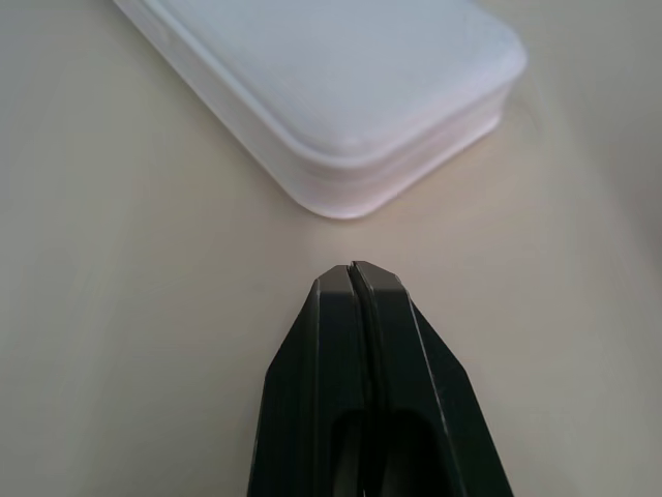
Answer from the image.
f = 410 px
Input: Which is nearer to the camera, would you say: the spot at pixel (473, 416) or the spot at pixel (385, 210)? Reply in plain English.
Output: The spot at pixel (473, 416), it seems.
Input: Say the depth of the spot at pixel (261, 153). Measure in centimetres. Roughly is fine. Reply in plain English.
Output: Looks like 12 centimeters.
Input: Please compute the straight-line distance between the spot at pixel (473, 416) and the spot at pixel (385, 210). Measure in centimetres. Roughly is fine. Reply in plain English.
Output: Estimated: 7 centimeters.
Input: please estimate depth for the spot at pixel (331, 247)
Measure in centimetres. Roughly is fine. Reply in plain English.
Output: 11 centimeters or so.
